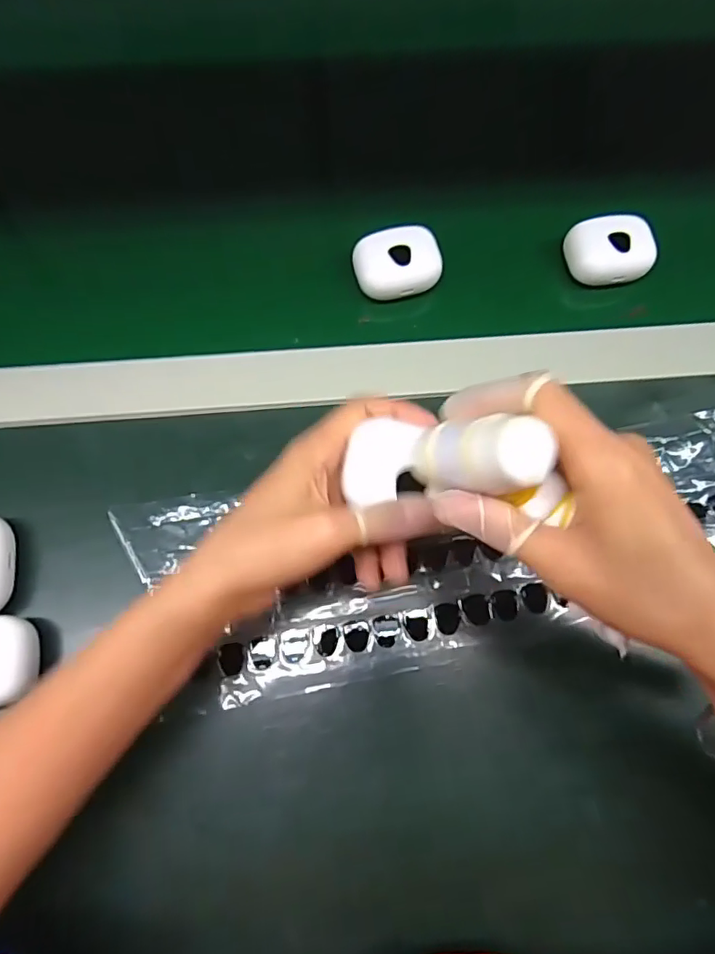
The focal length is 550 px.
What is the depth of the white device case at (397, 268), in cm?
38.0
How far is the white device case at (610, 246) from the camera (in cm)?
38.6
